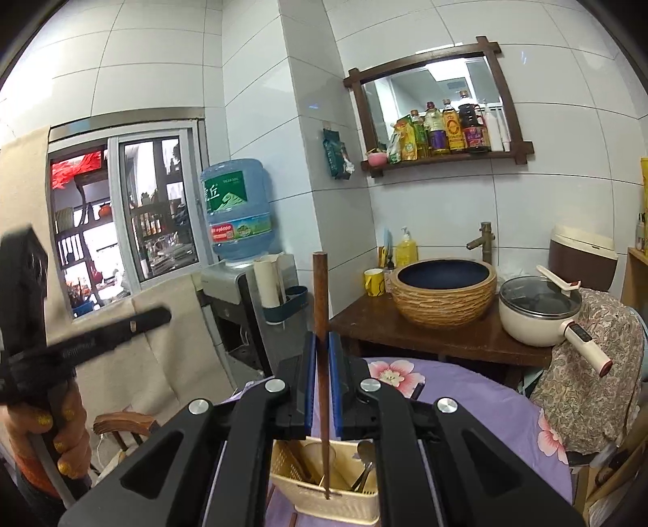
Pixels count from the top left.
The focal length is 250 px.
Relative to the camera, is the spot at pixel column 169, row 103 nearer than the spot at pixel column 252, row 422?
no
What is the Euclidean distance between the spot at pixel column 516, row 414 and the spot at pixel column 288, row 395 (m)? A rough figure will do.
approximately 0.50 metres
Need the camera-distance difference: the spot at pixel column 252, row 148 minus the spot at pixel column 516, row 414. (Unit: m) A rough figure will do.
approximately 0.67 metres
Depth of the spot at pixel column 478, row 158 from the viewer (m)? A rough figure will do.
approximately 0.71 metres
